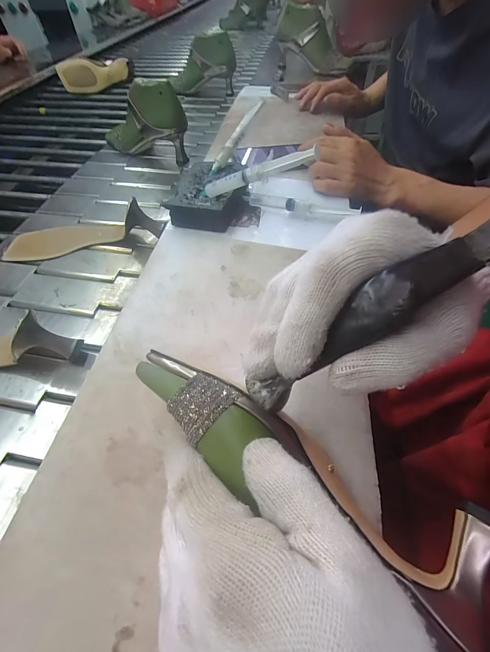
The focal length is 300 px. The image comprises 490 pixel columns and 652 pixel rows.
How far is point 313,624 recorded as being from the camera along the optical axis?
0.318 ft

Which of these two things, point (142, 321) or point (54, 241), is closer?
point (142, 321)

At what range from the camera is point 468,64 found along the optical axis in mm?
443

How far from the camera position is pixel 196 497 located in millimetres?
138

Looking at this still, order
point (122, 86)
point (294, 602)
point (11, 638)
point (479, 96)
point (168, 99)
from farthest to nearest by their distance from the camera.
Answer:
point (122, 86)
point (168, 99)
point (479, 96)
point (11, 638)
point (294, 602)

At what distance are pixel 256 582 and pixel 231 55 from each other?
44.55 inches

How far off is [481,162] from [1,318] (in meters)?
0.727

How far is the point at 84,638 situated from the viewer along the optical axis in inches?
6.75

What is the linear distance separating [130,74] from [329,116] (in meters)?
0.791

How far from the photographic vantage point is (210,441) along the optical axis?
17.9 centimetres

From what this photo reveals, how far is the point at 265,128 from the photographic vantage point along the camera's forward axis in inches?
23.50

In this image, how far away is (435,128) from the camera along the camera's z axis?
1.739ft

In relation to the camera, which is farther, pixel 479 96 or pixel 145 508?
pixel 479 96

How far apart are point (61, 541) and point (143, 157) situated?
28.13 inches

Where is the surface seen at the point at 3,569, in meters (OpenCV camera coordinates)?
(-0.154, 0.156, 0.191)

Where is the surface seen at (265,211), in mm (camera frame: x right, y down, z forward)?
(29, -163, 425)

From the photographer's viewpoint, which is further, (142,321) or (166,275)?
(166,275)

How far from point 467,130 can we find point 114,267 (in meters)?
0.590

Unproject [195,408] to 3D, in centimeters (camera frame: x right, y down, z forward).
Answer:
(-2.9, 4.9, 17.6)

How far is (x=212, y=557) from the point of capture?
11.3 centimetres

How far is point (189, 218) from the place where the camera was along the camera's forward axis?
0.394m

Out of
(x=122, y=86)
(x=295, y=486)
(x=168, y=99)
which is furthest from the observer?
(x=122, y=86)

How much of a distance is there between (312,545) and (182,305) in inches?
9.86
